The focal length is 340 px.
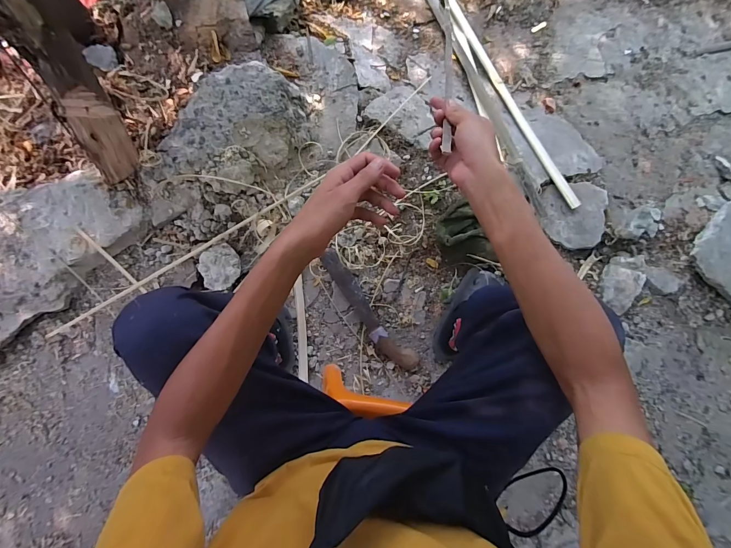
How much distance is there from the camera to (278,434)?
0.555 m

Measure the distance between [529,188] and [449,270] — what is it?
322mm

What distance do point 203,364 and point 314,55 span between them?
882 mm

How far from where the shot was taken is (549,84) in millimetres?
1114

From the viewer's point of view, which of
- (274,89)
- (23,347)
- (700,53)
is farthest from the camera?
(700,53)

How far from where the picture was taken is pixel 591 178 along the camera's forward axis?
106.2 cm

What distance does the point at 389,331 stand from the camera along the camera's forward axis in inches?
38.01

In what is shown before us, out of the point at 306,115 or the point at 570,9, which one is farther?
the point at 570,9

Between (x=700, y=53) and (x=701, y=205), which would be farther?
(x=700, y=53)

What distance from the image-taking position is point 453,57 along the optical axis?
3.463ft

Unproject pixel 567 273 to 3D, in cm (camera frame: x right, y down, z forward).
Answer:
(22.0, 0.0, 37.1)

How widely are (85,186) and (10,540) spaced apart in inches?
39.38

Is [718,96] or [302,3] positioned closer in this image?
[302,3]

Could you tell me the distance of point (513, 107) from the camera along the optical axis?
1049mm

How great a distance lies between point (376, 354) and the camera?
95.4cm

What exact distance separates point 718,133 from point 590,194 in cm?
59.8

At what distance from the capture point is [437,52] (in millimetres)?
1084

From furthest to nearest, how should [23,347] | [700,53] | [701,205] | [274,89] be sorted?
[700,53], [701,205], [23,347], [274,89]

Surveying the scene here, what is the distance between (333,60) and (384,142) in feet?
0.847

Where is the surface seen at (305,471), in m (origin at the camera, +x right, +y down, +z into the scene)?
(-0.093, 0.307, 0.527)

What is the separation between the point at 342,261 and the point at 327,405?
1.297ft

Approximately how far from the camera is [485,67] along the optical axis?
1.071m

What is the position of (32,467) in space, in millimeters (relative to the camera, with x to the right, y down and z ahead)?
(-934, 545, 954)
